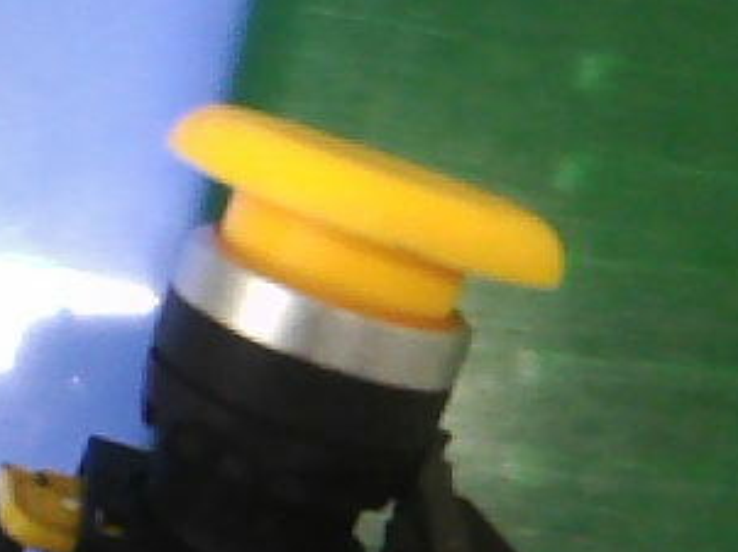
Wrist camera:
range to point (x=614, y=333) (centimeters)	17.9
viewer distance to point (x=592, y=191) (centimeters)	18.0
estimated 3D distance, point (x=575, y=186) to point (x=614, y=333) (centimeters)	2.2
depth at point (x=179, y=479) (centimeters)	11.1
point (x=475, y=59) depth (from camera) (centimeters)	17.8
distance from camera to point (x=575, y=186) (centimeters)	17.9
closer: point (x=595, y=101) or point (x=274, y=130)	point (x=274, y=130)
